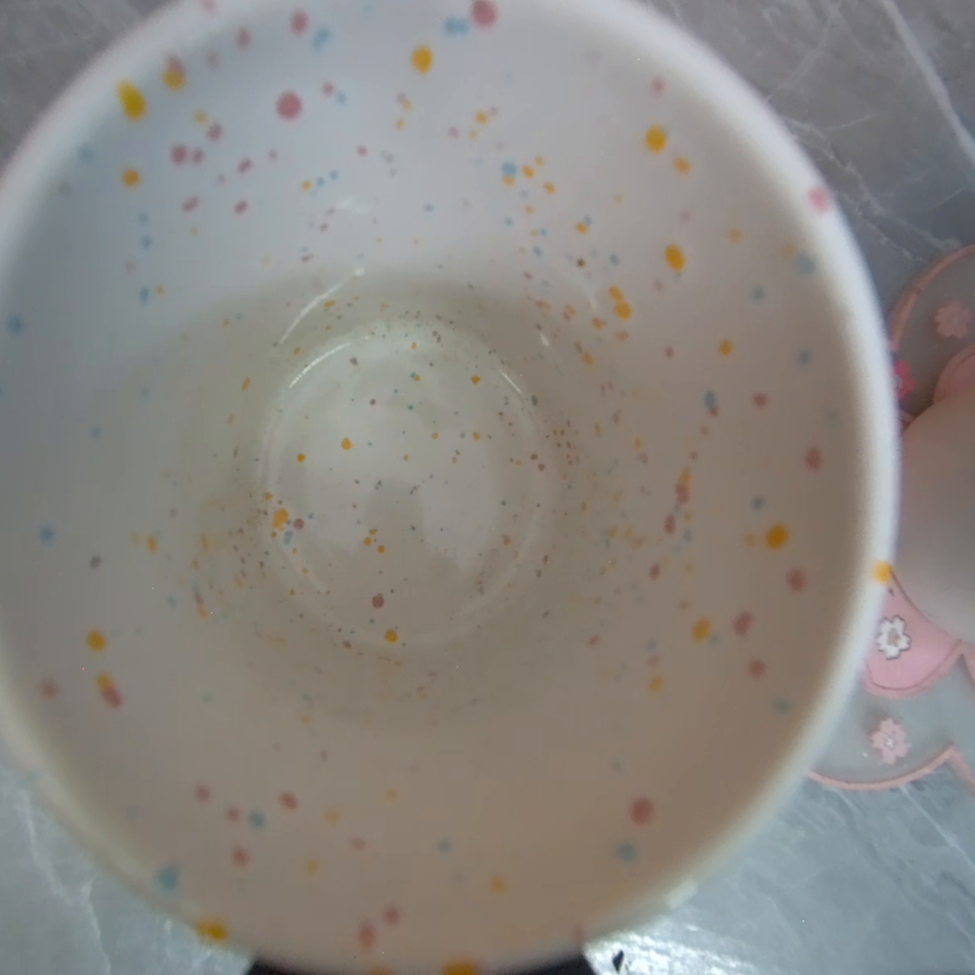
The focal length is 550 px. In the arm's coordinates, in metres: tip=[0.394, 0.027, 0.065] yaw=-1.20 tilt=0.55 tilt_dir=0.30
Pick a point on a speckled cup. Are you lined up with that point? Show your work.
Speckled cup: pixel (399, 473)
Spot straight below the gripper: (413, 793)
Error right in the picture ≈ -0.002 m
Error up in the picture ≈ 0.056 m
Picture right, in the arm's axes = (cos(yaw), sin(yaw)) = (cos(-1.20), sin(-1.20)) = (0.362, -0.932)
Picture up, in the arm's axes = (-sin(yaw), cos(yaw)) = (0.932, 0.362)
Move = error right * picture right + error up * picture up = -0.002 * (0.362, -0.932) + 0.056 * (0.932, 0.362) = (0.051, 0.022) m
Target = tip + move = (0.394, 0.027) + (0.051, 0.022) = (0.445, 0.049) m
Distance to move = sqrt(0.051^2 + 0.022^2) = 0.056 m
Lined up (within 0.02 m)? 0.056 >= 0.02, so no
